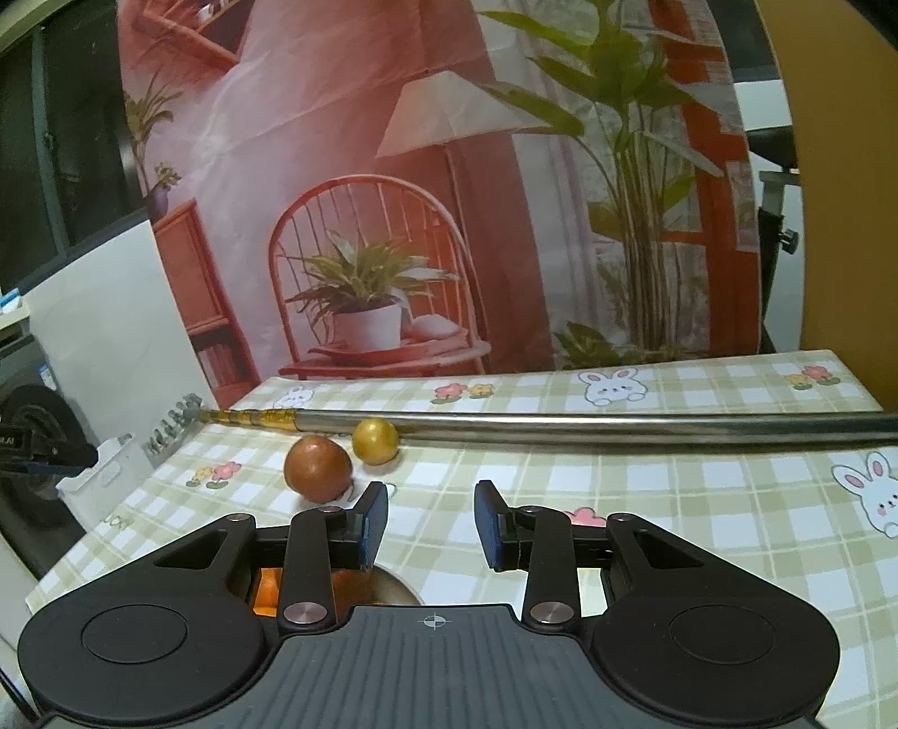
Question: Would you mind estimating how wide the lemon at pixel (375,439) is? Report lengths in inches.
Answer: about 1.8 in

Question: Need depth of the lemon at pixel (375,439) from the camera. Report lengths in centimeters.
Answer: about 40.1 cm

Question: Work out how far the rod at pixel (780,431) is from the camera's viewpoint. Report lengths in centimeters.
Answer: about 26.1 cm

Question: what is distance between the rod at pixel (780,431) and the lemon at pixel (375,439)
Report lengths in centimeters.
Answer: about 37.4 cm

